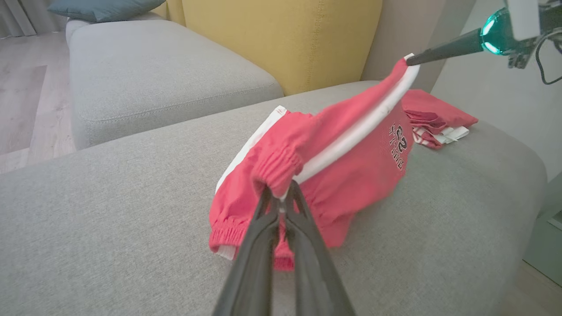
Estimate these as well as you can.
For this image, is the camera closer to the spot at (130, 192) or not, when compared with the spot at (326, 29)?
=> yes
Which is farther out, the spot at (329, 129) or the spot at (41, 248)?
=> The spot at (41, 248) is the more distant one.
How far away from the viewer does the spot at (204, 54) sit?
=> 28.6 in, roughly.
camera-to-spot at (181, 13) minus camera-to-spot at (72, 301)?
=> Around 43.9 in deeper.
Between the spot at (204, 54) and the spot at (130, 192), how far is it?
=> Roughly 25.0 in.
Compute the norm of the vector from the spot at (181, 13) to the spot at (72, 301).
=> About 62.8 in.
